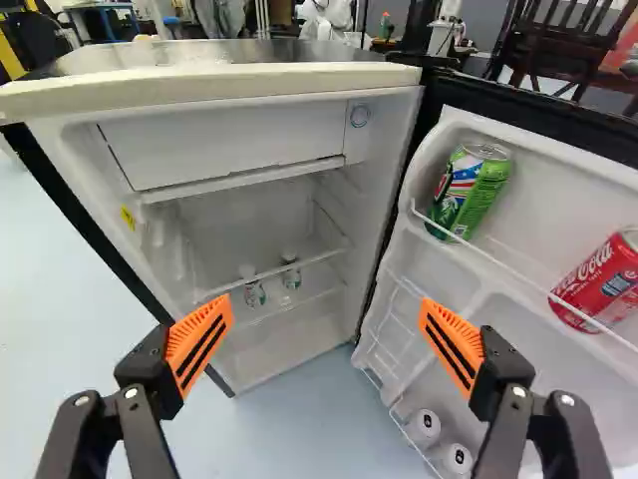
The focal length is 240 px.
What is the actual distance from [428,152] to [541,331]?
0.867ft

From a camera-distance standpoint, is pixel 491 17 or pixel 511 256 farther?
pixel 491 17

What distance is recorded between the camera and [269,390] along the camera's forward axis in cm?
71.7

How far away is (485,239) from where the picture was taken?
12.89 inches

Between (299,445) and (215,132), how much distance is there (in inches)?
29.51

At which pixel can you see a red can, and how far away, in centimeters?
[601, 282], 20.9 centimeters

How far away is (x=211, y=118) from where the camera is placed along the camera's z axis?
0.994 feet

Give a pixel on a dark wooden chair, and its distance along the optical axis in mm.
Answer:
(558, 45), 1260 mm

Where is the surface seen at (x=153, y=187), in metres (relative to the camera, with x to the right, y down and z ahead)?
(-0.250, -0.087, 0.333)

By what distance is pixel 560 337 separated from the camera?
27.7 cm

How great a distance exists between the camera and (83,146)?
9.20 inches

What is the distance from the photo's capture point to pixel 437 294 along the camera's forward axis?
15.06 inches

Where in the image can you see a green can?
[469,192]

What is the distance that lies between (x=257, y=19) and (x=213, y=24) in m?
2.25

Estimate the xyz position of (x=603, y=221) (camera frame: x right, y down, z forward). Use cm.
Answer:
(27.5, -2.8, 23.2)

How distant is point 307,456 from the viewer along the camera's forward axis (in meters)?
0.61

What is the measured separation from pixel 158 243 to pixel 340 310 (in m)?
0.58

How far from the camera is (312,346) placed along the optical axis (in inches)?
30.81

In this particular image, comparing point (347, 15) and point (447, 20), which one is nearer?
point (447, 20)

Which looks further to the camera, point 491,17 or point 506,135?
point 491,17
